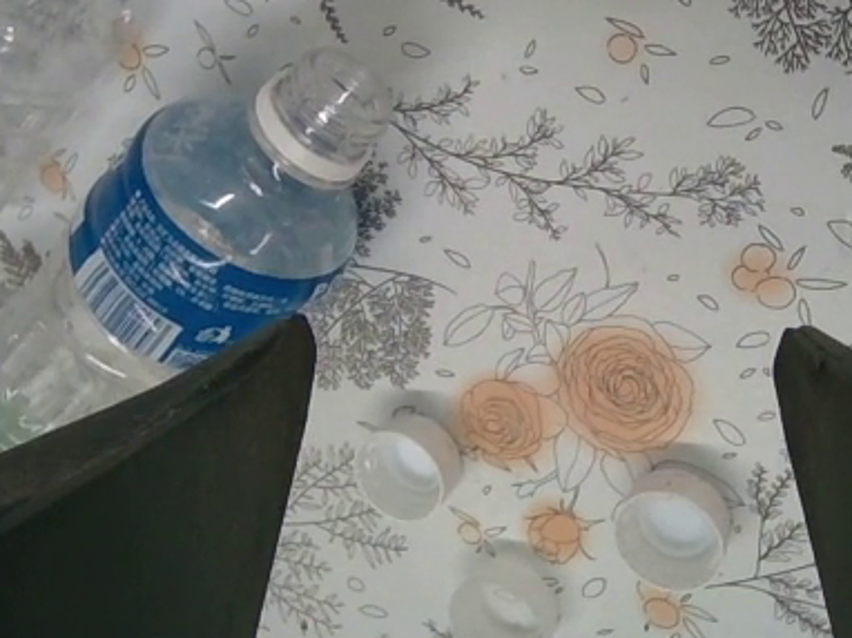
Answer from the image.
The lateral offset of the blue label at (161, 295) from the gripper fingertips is 9 centimeters left.
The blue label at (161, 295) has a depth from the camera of 21 centimeters.
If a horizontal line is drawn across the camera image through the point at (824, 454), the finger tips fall above it.
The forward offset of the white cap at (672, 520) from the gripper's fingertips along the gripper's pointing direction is 1 centimeter.
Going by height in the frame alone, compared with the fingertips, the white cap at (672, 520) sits lower.
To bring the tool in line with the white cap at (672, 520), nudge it right.
